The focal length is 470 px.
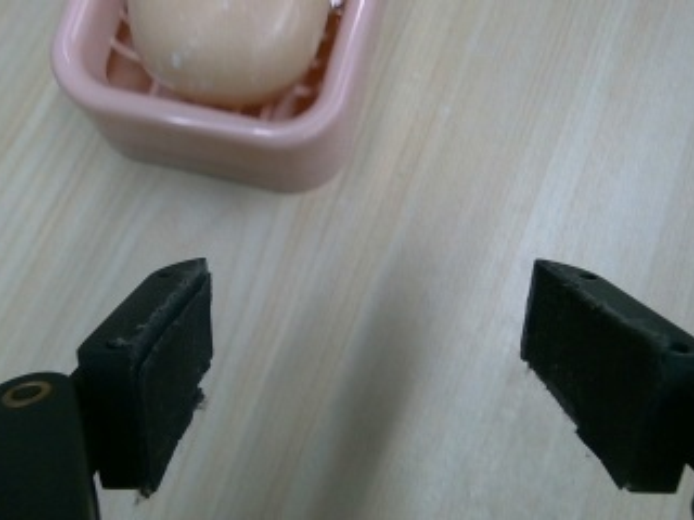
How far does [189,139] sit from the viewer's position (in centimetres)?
13.1

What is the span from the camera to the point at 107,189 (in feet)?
0.499

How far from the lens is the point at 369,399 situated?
0.470ft

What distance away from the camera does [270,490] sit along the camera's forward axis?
0.137 metres

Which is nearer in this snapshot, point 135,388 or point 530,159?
point 135,388

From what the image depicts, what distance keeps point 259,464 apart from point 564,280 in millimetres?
101

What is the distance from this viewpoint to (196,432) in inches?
5.49

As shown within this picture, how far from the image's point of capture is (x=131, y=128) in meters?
0.133

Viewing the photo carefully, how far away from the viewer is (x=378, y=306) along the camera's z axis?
14.8 cm

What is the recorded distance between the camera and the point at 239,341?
144mm

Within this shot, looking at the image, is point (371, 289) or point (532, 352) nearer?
point (532, 352)

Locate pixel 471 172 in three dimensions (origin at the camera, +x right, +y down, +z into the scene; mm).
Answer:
(41, -29, 158)

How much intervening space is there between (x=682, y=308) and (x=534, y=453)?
0.066 m

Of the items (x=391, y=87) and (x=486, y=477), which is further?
(x=391, y=87)

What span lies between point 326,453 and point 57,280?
0.329 feet

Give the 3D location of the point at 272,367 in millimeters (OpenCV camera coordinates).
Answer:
(-23, 33, 143)

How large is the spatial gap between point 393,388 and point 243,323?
50 millimetres

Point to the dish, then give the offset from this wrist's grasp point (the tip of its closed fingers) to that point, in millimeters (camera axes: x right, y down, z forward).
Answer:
[222,131], offset (-38, -42, 11)
